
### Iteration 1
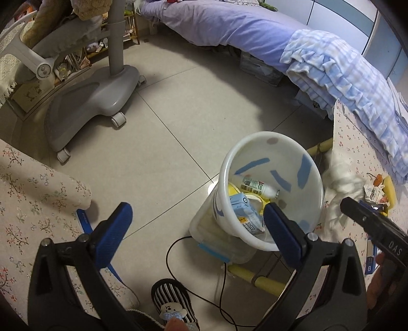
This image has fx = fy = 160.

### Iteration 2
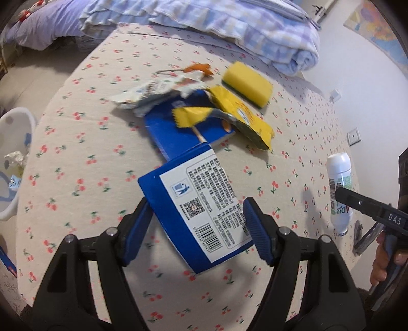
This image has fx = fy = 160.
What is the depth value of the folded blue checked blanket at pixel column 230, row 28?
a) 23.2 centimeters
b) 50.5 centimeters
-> a) 23.2 centimeters
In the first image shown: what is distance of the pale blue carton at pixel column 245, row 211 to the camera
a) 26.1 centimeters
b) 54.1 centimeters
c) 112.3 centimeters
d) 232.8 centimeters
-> a) 26.1 centimeters
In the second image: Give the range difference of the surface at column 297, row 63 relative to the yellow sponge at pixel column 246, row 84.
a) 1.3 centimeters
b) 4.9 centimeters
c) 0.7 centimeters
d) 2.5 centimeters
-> b) 4.9 centimeters
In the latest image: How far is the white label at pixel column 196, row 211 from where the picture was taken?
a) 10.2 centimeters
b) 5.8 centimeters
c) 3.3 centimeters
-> a) 10.2 centimeters
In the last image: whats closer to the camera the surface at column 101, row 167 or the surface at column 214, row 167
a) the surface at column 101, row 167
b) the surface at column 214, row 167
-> b) the surface at column 214, row 167
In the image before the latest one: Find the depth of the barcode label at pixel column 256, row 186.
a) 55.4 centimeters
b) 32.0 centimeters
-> b) 32.0 centimeters
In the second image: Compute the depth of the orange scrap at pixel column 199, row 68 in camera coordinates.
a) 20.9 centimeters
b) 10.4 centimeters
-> a) 20.9 centimeters
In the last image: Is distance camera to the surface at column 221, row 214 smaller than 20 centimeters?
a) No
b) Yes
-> b) Yes
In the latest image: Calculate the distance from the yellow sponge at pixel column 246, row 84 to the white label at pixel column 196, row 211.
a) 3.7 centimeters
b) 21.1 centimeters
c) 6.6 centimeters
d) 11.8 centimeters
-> b) 21.1 centimeters
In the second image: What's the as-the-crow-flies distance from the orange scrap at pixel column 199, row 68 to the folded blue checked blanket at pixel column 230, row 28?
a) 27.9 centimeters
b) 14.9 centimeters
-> b) 14.9 centimeters
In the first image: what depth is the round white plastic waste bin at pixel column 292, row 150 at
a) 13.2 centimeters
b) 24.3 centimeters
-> b) 24.3 centimeters
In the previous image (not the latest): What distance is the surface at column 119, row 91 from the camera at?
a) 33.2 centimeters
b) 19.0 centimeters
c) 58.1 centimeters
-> c) 58.1 centimeters
